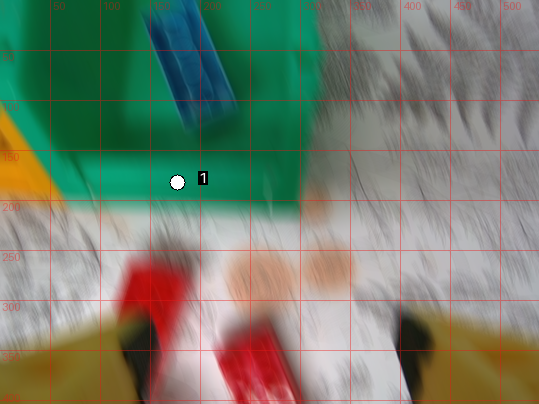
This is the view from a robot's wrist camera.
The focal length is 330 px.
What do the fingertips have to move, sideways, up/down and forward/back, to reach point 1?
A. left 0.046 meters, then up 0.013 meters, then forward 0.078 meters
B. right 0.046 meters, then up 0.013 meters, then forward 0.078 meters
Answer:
A. left 0.046 meters, then up 0.013 meters, then forward 0.078 meters
